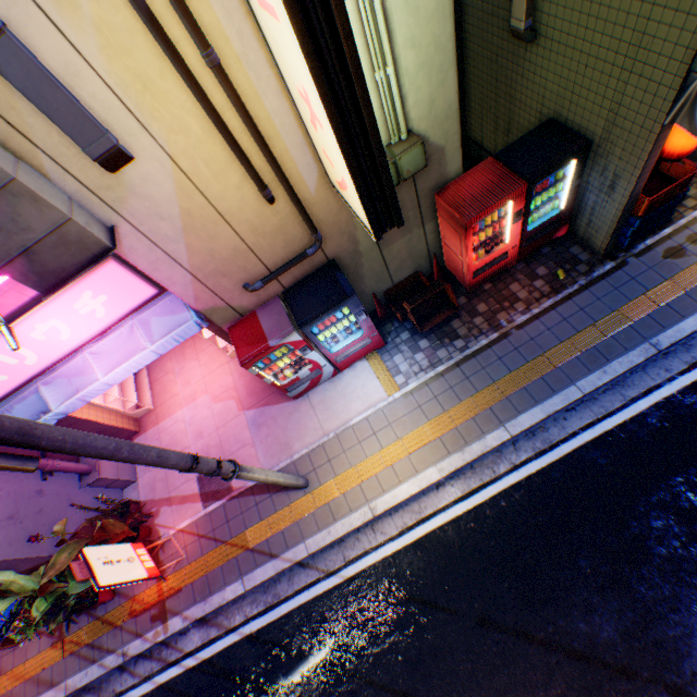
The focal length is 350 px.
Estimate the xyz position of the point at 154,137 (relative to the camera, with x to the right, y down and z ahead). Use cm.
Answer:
(-209, -226, 374)

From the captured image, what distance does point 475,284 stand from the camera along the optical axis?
7125 millimetres

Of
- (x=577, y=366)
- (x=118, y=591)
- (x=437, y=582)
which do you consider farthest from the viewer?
(x=118, y=591)

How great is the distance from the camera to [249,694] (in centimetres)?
585

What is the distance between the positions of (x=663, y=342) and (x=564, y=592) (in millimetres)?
4265

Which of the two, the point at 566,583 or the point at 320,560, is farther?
the point at 320,560

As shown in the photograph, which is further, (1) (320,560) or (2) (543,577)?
(1) (320,560)

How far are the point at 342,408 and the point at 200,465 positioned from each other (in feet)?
11.3

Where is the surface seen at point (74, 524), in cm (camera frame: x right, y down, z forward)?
(-533, 342, 678)

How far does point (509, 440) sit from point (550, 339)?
2011 millimetres

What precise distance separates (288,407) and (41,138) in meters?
5.64

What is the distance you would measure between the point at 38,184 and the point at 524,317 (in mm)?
7272

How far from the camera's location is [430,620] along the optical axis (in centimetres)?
546

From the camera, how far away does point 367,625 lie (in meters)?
5.70

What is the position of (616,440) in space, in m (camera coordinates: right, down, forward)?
(4.32, 1.48, 5.61)

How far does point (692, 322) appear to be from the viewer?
5754 mm

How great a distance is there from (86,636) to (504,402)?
939 centimetres

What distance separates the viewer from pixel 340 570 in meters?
6.17

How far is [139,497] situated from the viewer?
7.93 meters

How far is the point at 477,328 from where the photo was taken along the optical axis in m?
6.95

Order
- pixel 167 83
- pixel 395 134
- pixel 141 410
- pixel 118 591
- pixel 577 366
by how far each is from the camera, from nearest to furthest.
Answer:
pixel 167 83 → pixel 395 134 → pixel 577 366 → pixel 118 591 → pixel 141 410

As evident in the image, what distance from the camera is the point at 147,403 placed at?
8922 mm

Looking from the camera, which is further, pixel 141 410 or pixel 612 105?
pixel 141 410
